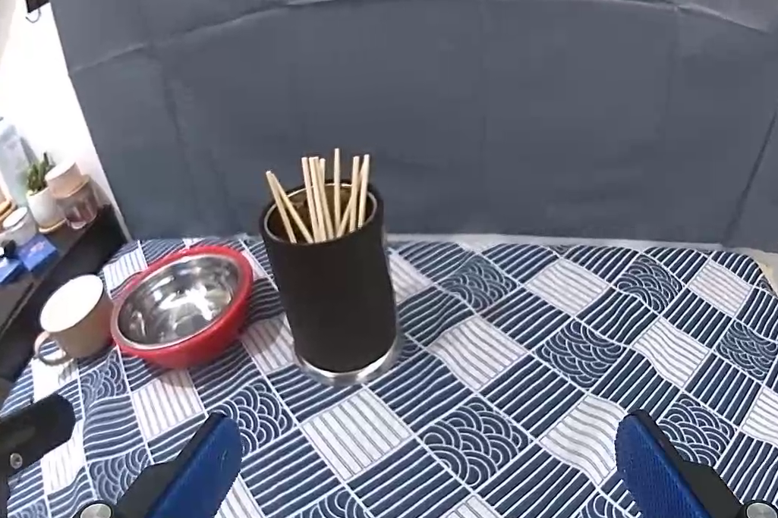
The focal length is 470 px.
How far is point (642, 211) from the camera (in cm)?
54.8
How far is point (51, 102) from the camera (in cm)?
52.6
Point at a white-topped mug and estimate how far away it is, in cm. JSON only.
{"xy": [75, 317], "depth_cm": 44.5}
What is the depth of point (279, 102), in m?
0.511
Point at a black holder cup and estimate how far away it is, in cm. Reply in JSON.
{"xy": [337, 293], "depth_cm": 38.6}
